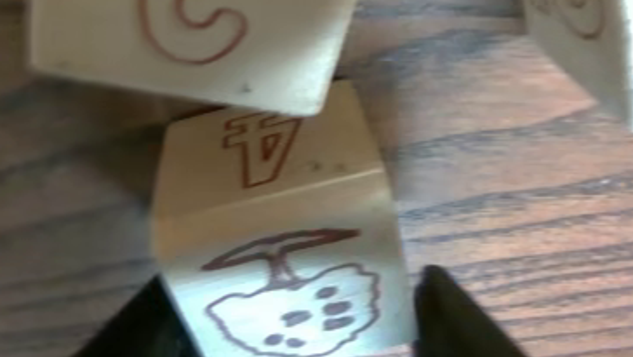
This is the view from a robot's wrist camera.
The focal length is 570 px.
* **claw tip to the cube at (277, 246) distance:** 24 mm.
